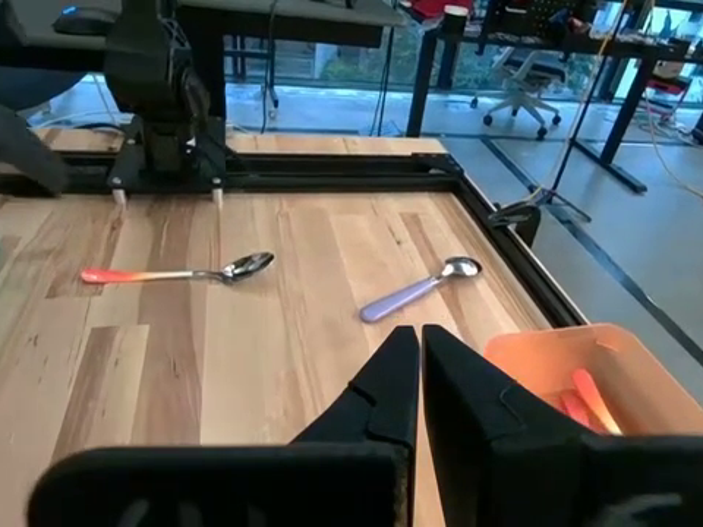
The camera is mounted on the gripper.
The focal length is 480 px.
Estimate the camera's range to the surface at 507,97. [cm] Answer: 338.5
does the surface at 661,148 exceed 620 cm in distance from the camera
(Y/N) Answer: N
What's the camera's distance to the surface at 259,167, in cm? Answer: 62.7
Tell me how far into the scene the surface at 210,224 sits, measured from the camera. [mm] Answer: 530
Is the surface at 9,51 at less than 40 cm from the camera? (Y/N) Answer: N
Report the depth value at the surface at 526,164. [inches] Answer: 115.2
